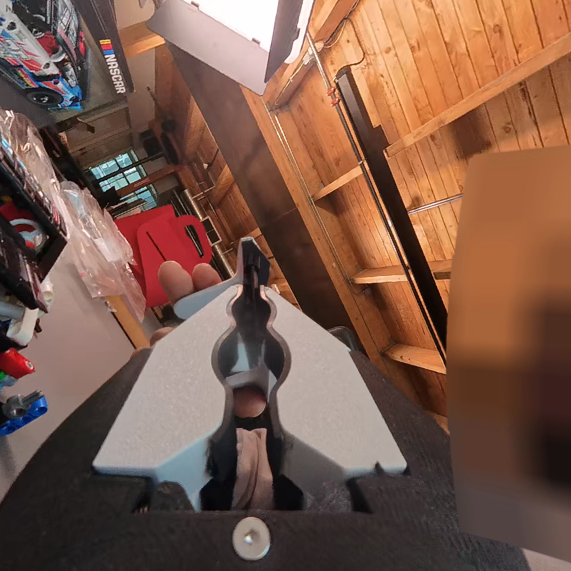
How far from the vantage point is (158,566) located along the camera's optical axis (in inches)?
1.60

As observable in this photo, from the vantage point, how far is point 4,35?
1.441ft

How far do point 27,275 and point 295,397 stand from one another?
0.498 feet

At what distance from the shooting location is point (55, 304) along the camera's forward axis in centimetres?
32.9

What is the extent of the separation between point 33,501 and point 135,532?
0.074ft

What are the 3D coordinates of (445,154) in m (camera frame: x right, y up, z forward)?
(1.321, 1.071, 3.024)

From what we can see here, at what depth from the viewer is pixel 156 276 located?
39.18 inches

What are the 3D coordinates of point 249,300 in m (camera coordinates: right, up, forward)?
(-0.017, -0.008, 0.136)

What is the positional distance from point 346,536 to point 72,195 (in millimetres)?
587

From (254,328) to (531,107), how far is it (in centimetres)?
297.1

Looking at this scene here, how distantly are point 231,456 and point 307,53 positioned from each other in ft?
12.985

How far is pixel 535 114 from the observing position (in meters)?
2.394

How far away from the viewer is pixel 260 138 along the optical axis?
14.251ft

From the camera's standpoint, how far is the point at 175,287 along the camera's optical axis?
20.4 centimetres

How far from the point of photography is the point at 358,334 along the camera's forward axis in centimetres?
459.6

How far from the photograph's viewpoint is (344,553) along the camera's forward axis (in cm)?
4.5

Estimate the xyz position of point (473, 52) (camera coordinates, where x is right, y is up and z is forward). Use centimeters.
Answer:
(124.0, 154.2, 252.1)
